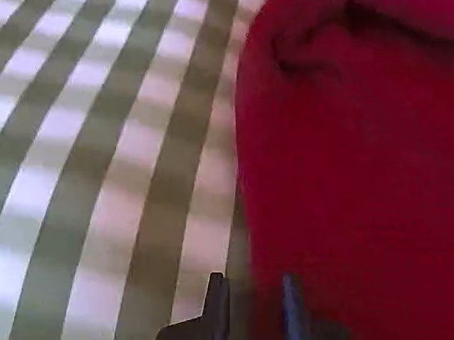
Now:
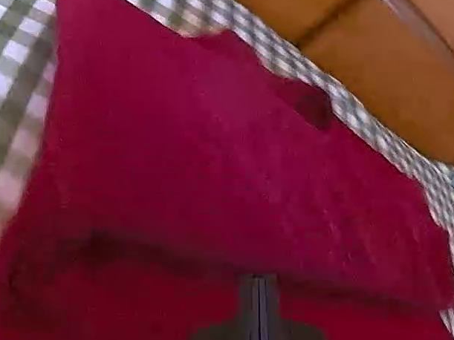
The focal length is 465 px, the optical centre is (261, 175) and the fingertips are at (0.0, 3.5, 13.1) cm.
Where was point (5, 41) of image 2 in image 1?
out of view
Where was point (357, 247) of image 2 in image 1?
out of view
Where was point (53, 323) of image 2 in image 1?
[317, 85]
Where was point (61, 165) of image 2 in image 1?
out of view
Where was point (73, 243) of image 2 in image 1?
[325, 10]
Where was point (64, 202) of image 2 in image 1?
out of view
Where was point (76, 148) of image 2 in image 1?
out of view
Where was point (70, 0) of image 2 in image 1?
out of view
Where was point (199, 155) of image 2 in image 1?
out of view
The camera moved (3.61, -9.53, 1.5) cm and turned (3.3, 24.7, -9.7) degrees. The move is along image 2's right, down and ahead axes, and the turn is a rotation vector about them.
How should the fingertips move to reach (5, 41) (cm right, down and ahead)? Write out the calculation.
In image 1: out of view, so can't triangulate
Estimated depth ≈ 24.8 cm
Right of the camera ≈ -15.8 cm
Down from the camera ≈ -8.3 cm
From the fingertips = (right, down, depth) − fingertips = (-15.8, -8.3, 24.8) − (0.0, 3.5, 13.1) = (-15.8, -11.8, 11.7) cm
Would closing now pinch that exact spot? no
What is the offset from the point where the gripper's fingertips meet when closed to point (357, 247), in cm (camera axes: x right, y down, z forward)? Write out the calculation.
In image 1: out of view, so can't triangulate
Estimated depth ≈ 36.1 cm
Right of the camera ≈ 7.7 cm
Down from the camera ≈ 5.7 cm
From the fingertips = (right, down, depth) − fingertips = (7.7, 5.7, 36.1) − (0.0, 3.5, 13.1) = (7.7, 2.2, 23.0) cm
Would closing now pinch that exact spot? no
